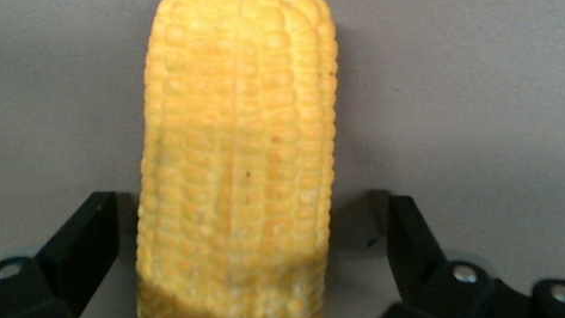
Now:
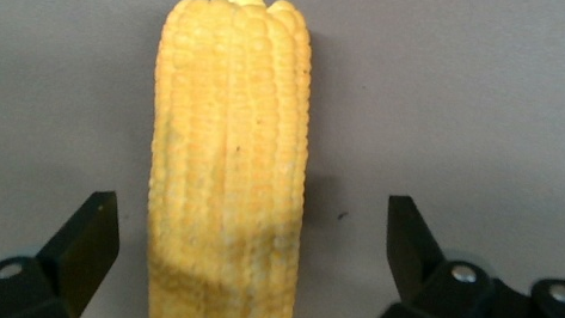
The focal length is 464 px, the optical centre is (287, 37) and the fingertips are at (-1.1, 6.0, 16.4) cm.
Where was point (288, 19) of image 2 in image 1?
[310, 8]
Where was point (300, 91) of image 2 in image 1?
[325, 98]
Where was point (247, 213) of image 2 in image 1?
[260, 255]
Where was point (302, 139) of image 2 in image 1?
[328, 158]
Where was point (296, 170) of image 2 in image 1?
[321, 197]
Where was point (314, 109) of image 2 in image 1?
[341, 119]
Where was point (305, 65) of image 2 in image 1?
[330, 65]
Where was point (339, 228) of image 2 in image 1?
[370, 254]
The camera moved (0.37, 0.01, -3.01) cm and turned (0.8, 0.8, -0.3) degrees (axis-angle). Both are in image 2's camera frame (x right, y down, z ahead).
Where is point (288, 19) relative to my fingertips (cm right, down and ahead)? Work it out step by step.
In image 1: (310, 8)
Lens distortion: small
With the camera's turn undone = (310, 8) rotated by (-0.8, -0.8, 0.3) degrees = (304, 15)
Parallax in x = 304 − 288 = 16 px
Pixels from centre = 304 − 287 = 17 px
Depth = (focal length × move right − pixels from centre × move ahead) ÷ parallax = (464 × 0.37 − 17 × (-3.01)) ÷ 16 = (171.68 − (-51.17)) ÷ 16 = 222.85 ÷ 16 = 13.9 cm
Right of the camera = (x − centre x) × depth ÷ focal length = (288 − 287) × 13.9 ÷ 464 = 0.0 cm
Down from the camera = (y − centre y) × depth ÷ focal length = (19 − 37) × 13.9 ÷ 464 = -0.5 cm
Offset = (right, down, depth) − fingertips = (0.0, -0.5, 13.9) − (-1.1, 6.0, 16.4) = (1.1, -6.5, -2.5) cm
Between the fingers? no
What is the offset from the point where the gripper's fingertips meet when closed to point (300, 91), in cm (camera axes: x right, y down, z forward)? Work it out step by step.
In image 1: (325, 98)
Lens distortion: small
With the camera's turn undone = (325, 98) rotated by (-0.8, -0.8, 0.3) degrees = (318, 105)
Parallax in x = 318 − 300 = 18 px
Pixels from centre = 318 − 287 = 31 px
Depth = (focal length × move right − pixels from centre × move ahead) ÷ parallax = (464 × 0.37 − 31 × (-3.01)) ÷ 18 = (171.68 − (-93.31)) ÷ 18 = 264.99 ÷ 18 = 14.7 cm
Right of the camera = (x − centre x) × depth ÷ focal length = (300 − 287) × 14.7 ÷ 464 = 0.4 cm
Down from the camera = (y − centre y) × depth ÷ focal length = (91 − 37) × 14.7 ÷ 464 = 1.7 cm
Offset = (right, down, depth) − fingertips = (0.4, 1.7, 14.7) − (-1.1, 6.0, 16.4) = (1.5, -4.3, -1.7) cm
Between the fingers? no
